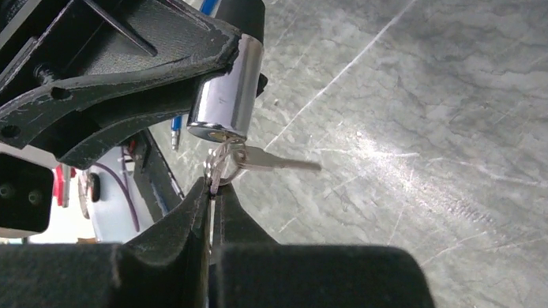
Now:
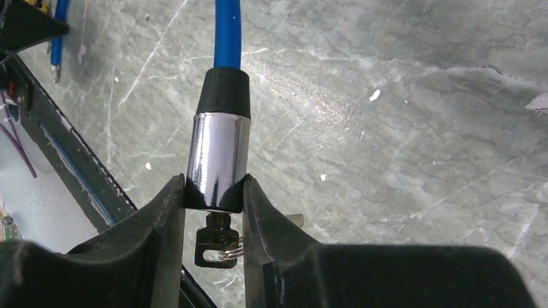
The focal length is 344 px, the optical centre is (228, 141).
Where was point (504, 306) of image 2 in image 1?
on the gripper
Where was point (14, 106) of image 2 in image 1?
[131, 161]
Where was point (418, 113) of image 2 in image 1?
out of view
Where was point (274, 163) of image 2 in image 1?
hidden
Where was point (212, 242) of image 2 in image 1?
moved
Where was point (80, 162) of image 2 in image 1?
hidden
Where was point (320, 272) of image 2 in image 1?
on the gripper
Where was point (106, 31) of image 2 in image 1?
hidden
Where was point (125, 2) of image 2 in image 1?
hidden
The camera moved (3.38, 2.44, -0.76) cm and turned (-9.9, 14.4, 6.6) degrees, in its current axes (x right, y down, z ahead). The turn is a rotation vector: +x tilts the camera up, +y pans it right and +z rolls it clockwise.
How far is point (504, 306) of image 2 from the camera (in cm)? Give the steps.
Match in image 1: it moves with the camera, so can't triangulate
Estimated depth: about 3.0 cm
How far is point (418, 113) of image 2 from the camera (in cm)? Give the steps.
Match in image 1: out of view, so can't triangulate
Estimated depth: about 19.2 cm
